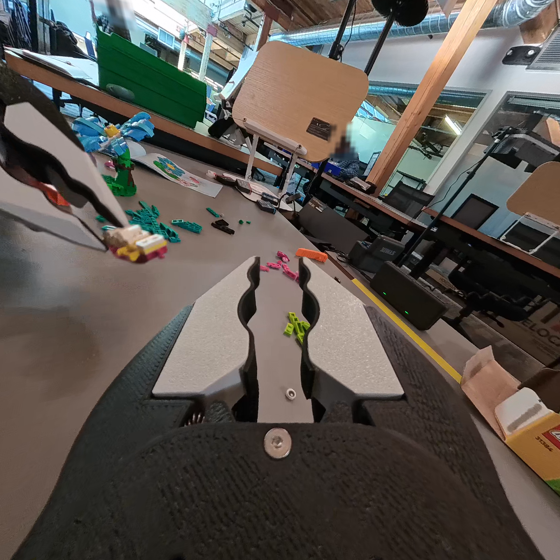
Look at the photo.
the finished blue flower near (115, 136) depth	31.8 cm
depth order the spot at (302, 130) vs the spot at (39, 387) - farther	the spot at (302, 130)
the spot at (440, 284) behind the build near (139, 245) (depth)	259.3 cm
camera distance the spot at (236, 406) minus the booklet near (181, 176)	-39.0 cm
